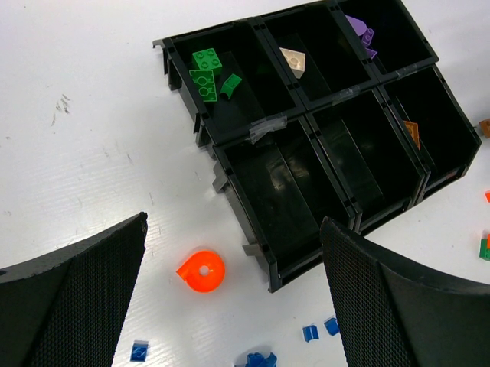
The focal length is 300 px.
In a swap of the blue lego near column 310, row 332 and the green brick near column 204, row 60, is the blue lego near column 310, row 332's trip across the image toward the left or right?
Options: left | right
left
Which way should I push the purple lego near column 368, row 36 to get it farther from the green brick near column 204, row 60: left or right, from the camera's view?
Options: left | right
right
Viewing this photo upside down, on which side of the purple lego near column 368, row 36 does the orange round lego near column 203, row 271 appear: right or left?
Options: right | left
right
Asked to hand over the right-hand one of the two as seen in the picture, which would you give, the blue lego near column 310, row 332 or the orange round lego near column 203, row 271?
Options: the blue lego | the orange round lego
the blue lego
